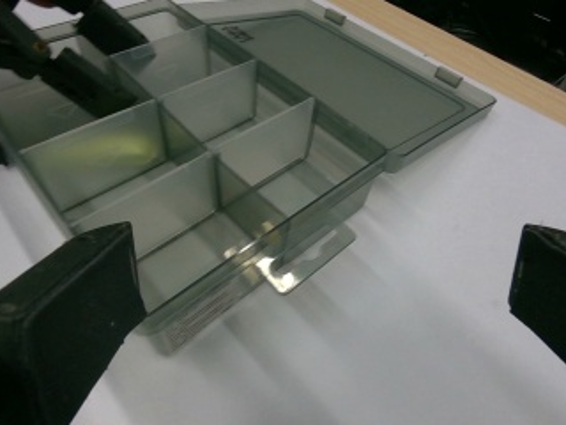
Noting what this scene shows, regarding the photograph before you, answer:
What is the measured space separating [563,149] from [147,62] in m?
0.276

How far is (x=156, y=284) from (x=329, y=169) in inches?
4.39

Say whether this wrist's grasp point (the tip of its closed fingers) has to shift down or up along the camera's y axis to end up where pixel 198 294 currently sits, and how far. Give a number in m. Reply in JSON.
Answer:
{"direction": "down", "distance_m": 0.022}

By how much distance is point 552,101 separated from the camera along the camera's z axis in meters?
0.337

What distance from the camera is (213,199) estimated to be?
0.190m

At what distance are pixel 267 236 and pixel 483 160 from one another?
0.172 m

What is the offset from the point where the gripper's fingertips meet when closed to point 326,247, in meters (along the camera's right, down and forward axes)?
(0.006, 0.007, 0.041)

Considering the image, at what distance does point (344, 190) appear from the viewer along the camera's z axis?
0.167m

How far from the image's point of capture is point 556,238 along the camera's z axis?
7.7 cm

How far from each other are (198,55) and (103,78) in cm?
7.2

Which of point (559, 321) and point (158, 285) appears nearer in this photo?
point (559, 321)

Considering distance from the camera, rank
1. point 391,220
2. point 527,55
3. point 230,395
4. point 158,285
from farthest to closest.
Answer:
1. point 527,55
2. point 391,220
3. point 158,285
4. point 230,395

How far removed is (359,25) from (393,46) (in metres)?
0.037

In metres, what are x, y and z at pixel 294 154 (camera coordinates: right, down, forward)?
(0.007, -0.033, 0.218)

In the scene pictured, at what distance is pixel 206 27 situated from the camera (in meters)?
0.239

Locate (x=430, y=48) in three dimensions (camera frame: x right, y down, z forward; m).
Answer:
(0.148, -0.164, 0.379)

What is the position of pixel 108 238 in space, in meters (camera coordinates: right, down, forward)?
(-0.034, 0.005, 0.077)

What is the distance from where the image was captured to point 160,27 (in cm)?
26.8

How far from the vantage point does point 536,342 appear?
0.558 ft

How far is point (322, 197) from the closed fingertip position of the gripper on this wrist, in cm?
4.8

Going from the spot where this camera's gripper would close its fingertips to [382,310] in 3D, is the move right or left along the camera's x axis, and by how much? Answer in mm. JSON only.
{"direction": "right", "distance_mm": 34}

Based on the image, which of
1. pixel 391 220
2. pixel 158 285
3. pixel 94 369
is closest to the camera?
pixel 94 369

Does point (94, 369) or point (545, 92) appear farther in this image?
point (545, 92)

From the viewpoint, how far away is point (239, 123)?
243 millimetres

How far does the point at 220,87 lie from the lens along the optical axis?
0.214 metres

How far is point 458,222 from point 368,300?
2.96 inches

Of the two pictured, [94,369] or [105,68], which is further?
[105,68]
